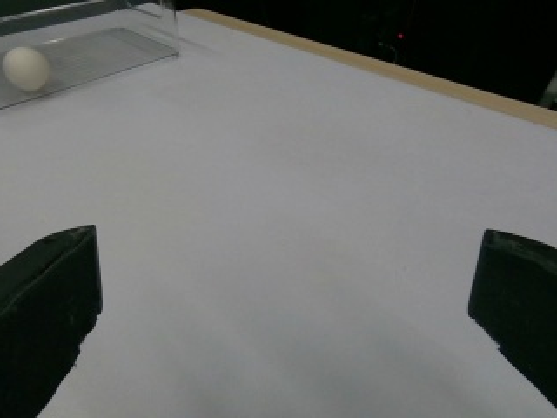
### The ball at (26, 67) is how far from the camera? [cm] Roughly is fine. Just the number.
34

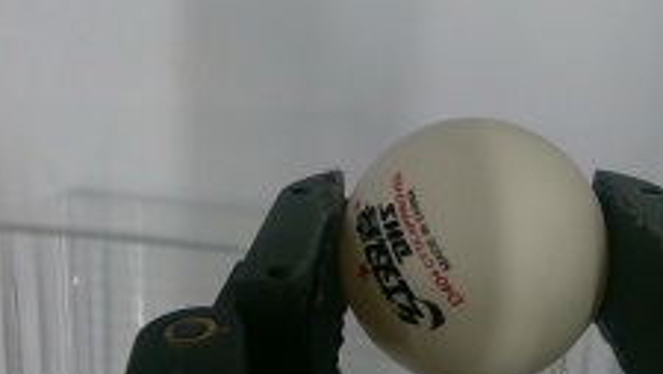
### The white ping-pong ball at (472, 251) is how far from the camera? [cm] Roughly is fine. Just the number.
7

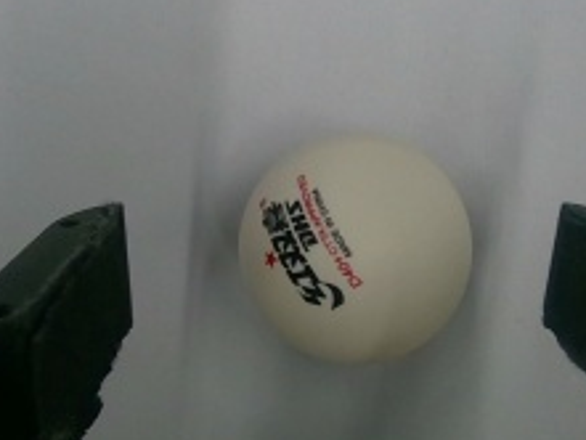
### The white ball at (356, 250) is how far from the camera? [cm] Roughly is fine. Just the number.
9

